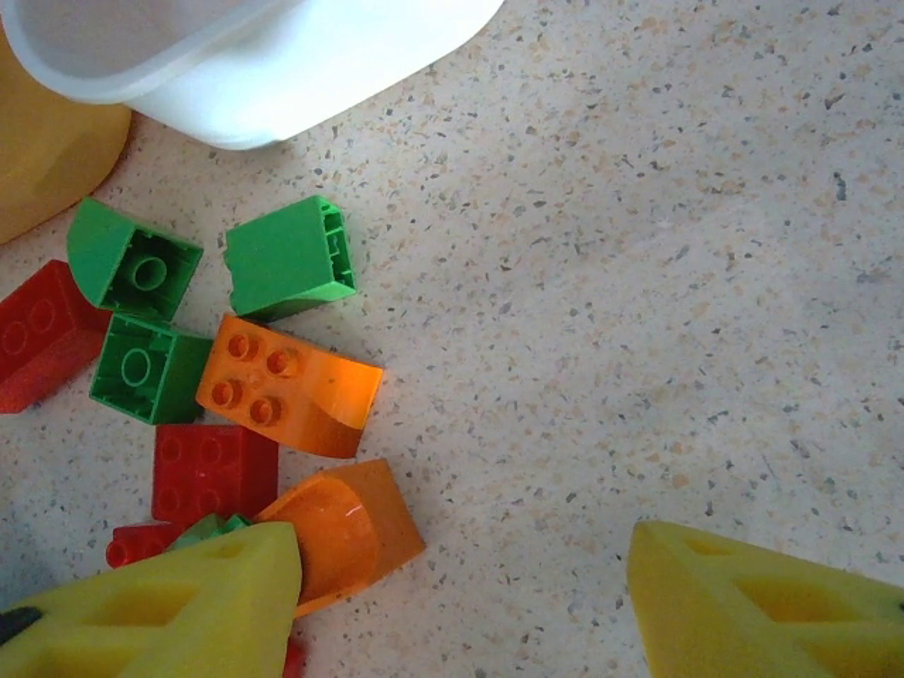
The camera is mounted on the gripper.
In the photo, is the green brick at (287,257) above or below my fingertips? Above.
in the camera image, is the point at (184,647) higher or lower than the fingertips Lower.
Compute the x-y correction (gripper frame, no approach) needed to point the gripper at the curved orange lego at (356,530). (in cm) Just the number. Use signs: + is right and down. [-2.8, 3.9]
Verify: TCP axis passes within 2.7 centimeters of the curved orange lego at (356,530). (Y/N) N.
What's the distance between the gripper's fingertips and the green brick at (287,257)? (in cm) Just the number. 12.1
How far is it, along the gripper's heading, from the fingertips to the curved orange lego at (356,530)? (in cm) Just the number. 4.4
